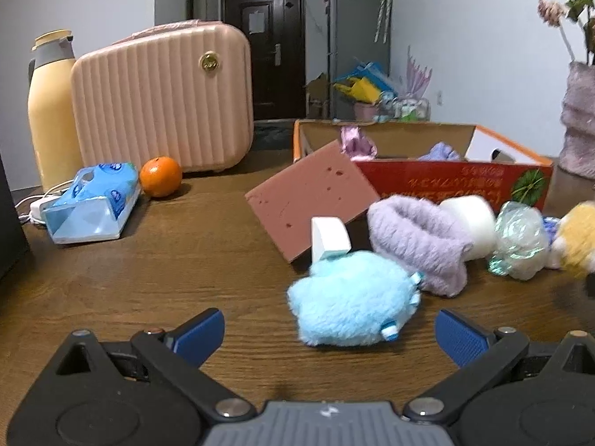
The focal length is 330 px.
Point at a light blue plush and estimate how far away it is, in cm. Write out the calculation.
Pixel: (350, 297)
Edges: (288, 303), (420, 294)
Size in pixels = √((420 − 288)² + (303 − 294)²) = 132 px
Physical size ≈ 9.1 cm
Distance = focal length × physical size / size in pixels = 330 × 9.1 / 132 = 22.8 cm
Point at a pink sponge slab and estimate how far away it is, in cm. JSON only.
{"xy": [306, 200], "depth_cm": 28.9}
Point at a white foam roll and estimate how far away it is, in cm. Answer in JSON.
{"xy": [472, 222], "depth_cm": 26.4}
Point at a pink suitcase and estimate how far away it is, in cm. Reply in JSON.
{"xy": [164, 98], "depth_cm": 42.8}
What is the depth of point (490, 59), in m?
1.22
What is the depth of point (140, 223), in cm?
36.9
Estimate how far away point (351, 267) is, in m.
0.23
